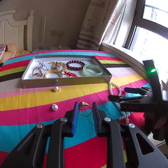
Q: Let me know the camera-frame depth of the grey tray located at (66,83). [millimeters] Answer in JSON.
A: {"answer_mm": 229}
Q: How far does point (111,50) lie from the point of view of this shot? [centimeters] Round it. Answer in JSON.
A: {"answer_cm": 65}
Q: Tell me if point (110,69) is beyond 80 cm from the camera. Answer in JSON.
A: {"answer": false}
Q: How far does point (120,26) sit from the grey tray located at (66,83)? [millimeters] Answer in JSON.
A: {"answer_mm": 910}
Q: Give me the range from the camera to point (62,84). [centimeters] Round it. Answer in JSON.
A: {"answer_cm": 23}
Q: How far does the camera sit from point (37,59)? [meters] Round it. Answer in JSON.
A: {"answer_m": 0.30}
